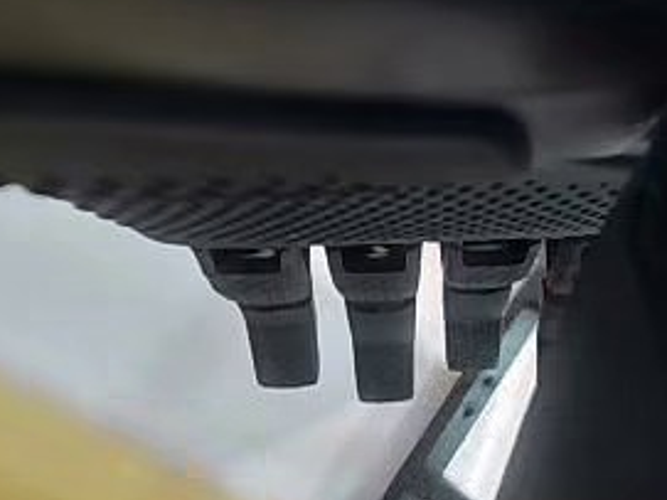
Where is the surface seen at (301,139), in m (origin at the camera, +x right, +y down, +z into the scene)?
(-0.002, -0.009, 0.065)

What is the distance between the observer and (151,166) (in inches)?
2.81

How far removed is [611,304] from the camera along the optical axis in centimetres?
6.4

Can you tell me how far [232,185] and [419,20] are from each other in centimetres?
3.0

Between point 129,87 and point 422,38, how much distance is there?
24 mm

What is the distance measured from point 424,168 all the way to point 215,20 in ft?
0.068

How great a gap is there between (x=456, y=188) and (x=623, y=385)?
0.027 meters

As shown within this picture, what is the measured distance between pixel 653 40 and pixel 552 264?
6.7 centimetres

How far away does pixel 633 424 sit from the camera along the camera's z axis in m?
0.062

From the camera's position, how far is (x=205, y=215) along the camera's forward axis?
0.088m

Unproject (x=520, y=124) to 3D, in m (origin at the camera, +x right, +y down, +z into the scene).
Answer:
(0.015, -0.010, 0.061)

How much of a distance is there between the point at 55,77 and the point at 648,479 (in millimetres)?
59

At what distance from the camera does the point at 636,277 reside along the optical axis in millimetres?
62

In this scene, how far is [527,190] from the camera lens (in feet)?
0.256

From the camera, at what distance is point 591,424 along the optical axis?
66 mm

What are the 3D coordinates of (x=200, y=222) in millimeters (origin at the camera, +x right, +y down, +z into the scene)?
(-15, -3, 90)

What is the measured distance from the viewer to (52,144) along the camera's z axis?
6.9cm

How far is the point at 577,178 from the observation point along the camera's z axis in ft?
0.245
